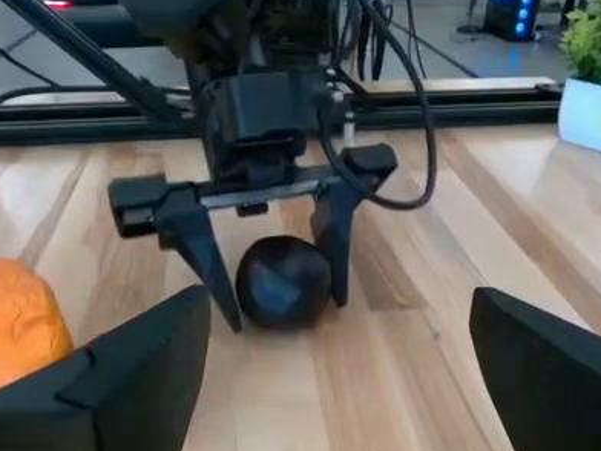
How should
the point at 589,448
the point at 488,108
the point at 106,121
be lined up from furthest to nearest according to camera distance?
the point at 488,108, the point at 106,121, the point at 589,448

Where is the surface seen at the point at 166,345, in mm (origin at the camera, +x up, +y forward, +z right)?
(-19, 80, -22)

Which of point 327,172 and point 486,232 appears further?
point 486,232

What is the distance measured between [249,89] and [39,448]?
0.749ft

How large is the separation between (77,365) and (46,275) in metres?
0.30

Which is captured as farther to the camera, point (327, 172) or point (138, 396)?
point (327, 172)

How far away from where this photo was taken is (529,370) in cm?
8.5

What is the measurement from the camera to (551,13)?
14.009 feet

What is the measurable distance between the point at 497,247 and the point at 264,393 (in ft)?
0.70

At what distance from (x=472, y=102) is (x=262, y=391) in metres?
0.48

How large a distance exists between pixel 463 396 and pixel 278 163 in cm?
16.5

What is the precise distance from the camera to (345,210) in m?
0.31

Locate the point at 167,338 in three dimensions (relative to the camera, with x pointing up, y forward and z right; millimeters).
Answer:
(-18, 80, -21)

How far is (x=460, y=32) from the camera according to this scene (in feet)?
14.22

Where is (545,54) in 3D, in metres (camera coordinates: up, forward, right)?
(1.295, 3.781, 1.850)

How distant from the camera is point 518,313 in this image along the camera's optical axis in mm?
91

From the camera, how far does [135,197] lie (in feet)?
0.89

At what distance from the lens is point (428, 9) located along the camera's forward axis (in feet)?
16.71

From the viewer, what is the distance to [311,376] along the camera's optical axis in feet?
0.88

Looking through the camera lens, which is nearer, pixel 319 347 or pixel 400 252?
pixel 319 347

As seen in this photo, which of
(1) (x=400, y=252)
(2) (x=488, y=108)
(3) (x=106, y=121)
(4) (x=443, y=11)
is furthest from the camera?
(4) (x=443, y=11)

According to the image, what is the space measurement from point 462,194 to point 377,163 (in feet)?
0.53

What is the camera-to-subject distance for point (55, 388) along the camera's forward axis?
0.06 m
